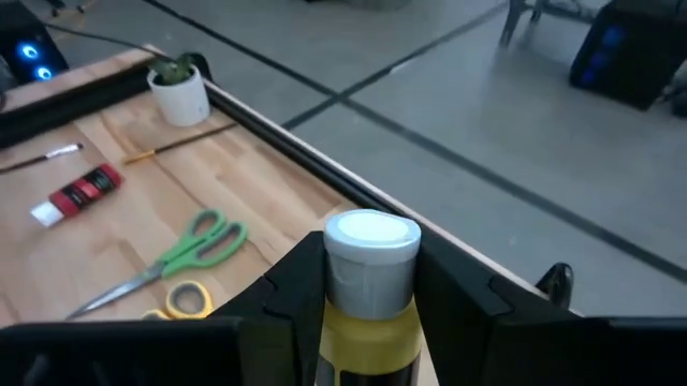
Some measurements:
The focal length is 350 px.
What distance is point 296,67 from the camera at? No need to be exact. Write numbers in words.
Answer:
Eight feet
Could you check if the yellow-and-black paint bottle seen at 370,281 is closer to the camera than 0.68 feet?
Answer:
Yes
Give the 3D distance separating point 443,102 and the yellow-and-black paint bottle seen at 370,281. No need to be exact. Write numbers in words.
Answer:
Seven feet
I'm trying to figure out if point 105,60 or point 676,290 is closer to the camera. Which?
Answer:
Point 105,60
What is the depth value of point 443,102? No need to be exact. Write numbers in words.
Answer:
Seven feet
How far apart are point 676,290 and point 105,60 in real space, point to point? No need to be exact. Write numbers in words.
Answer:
Seven feet
